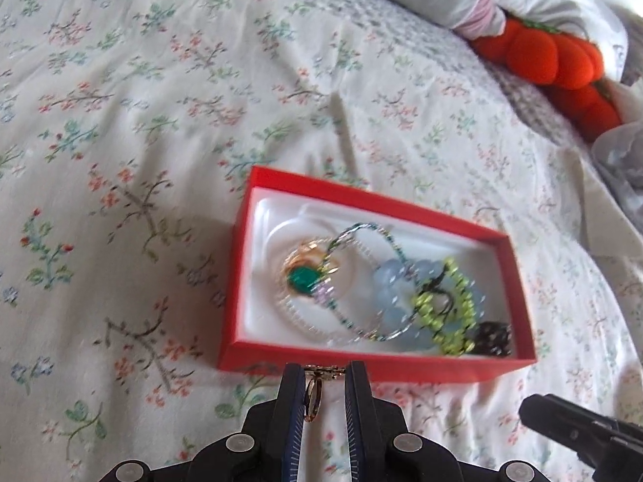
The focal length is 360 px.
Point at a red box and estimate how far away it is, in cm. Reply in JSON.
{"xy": [240, 352], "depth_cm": 13.9}
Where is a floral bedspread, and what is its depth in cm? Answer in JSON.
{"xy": [110, 106], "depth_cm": 20.7}
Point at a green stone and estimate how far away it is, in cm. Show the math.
Location: (302, 277)
Opposite edges: (289, 270), (314, 286)
Span in pixels = sqrt((314 - 289)**2 + (286 - 270)**2) = 30 px
Real span ~ 1.4 cm
Distance from the camera = focal length * real span / span in pixels = 360 * 1.4 / 30 = 16.8 cm
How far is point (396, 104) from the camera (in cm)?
37.0
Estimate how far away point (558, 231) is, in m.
0.41
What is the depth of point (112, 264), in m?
0.17
